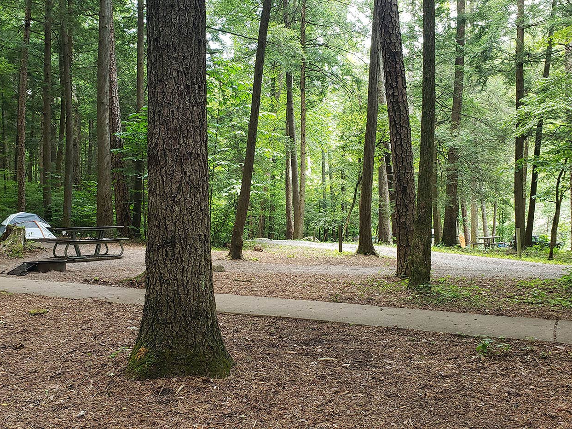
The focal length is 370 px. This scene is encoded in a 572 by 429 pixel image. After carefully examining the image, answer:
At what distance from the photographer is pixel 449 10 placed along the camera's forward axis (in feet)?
54.3

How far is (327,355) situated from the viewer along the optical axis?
142 inches

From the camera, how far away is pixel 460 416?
255 cm

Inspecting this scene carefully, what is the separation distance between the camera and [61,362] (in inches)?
134

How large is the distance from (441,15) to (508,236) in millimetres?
21979

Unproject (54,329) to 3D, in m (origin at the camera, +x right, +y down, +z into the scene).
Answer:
(-2.69, 1.34, 4.35)

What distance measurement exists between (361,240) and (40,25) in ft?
71.8

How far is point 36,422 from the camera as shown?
246 centimetres

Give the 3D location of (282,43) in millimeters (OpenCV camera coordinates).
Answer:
(-115, -5474, 11938)

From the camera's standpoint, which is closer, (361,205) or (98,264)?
(98,264)

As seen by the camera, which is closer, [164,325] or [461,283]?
[164,325]

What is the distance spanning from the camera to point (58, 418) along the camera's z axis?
2507mm

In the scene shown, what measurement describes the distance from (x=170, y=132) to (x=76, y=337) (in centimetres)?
266

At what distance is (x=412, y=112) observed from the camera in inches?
956

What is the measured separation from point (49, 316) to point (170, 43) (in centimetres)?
394

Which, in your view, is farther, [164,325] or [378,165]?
[378,165]

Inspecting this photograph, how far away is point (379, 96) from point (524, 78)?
6697mm

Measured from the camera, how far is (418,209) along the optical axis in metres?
5.97

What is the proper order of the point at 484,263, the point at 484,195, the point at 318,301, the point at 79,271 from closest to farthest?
the point at 318,301
the point at 79,271
the point at 484,263
the point at 484,195

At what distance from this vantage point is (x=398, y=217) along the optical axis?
729 cm

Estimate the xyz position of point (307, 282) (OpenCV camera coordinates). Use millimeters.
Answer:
(434, 1388, 7616)

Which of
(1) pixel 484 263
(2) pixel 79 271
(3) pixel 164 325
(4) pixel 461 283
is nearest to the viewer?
(3) pixel 164 325

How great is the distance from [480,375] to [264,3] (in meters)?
9.78
